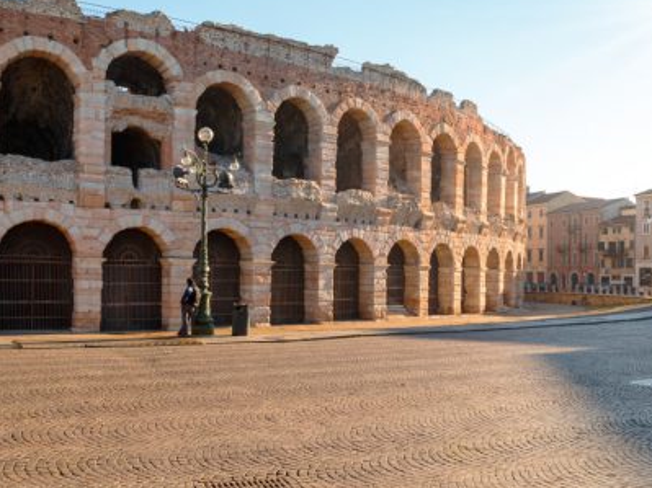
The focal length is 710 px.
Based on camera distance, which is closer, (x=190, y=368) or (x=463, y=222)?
(x=190, y=368)

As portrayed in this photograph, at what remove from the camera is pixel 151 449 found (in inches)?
332

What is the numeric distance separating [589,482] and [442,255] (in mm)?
29076

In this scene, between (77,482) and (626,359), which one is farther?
(626,359)

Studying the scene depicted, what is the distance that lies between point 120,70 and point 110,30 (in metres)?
3.49

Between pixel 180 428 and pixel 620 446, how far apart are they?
5539mm

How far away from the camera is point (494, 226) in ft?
129

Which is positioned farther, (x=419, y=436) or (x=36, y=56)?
(x=36, y=56)

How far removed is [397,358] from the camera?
17.3 m

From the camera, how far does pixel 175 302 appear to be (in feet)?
85.8

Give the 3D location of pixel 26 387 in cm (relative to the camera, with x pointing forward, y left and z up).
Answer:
(1257, 524, -252)

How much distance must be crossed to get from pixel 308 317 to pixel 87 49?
13615mm

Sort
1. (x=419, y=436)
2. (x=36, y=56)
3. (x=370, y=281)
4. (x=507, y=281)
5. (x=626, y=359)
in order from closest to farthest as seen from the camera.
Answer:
(x=419, y=436) < (x=626, y=359) < (x=36, y=56) < (x=370, y=281) < (x=507, y=281)

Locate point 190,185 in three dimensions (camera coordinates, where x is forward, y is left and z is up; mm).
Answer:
(25296, 4843, 2109)

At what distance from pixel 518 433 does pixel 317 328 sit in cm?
1746

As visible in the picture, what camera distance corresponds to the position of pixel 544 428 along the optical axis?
9.53 meters

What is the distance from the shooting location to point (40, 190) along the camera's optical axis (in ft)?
78.8

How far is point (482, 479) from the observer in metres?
7.33

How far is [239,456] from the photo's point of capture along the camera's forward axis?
26.9ft

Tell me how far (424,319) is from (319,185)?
26.8ft

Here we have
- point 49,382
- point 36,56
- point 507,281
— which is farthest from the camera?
point 507,281

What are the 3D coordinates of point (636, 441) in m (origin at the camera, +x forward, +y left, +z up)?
(8.86, -3.85, -2.45)

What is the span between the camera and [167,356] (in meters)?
17.6
